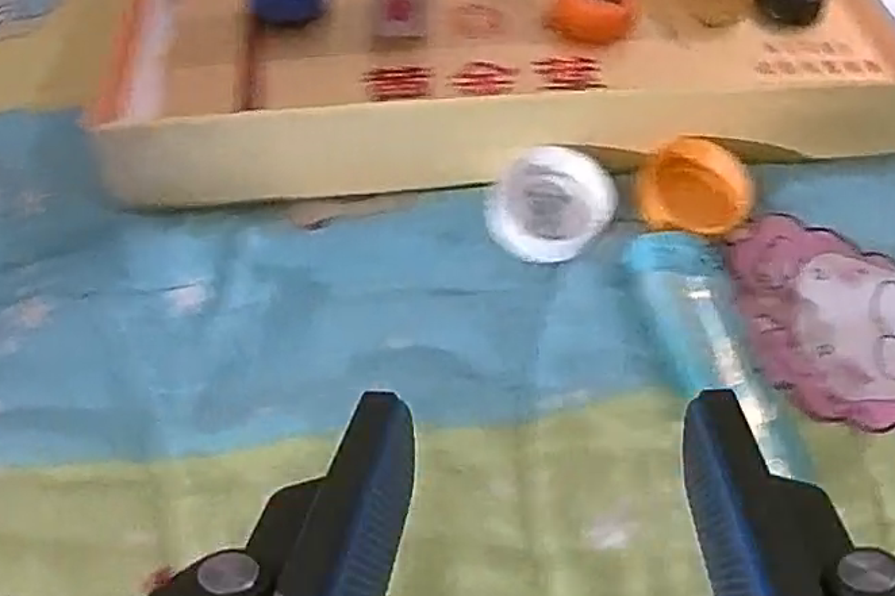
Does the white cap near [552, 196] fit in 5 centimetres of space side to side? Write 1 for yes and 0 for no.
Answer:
1
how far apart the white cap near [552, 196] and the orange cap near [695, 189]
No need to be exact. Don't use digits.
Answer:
Four centimetres
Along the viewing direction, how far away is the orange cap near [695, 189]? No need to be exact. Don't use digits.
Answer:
Twenty-three centimetres
